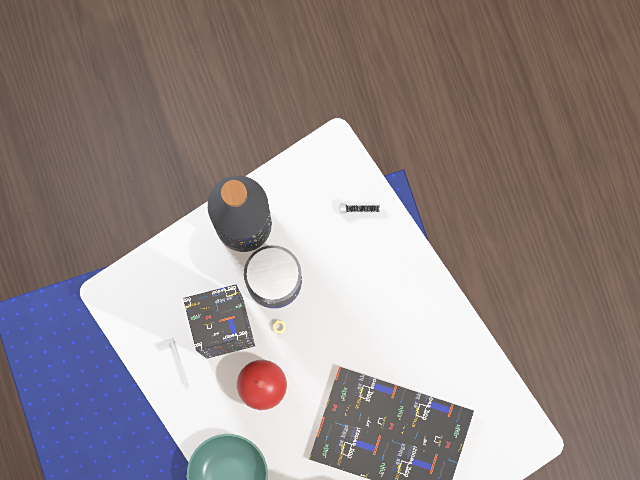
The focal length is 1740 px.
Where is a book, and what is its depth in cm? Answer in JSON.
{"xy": [389, 431], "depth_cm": 229.1}
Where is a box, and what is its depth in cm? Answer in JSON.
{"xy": [219, 321], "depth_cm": 210.1}
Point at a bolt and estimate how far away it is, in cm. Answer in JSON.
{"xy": [357, 208], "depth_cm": 232.3}
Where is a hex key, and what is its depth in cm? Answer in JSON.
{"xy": [176, 357], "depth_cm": 230.7}
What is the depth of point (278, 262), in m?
2.218
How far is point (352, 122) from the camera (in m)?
3.219
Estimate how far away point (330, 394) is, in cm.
229.6
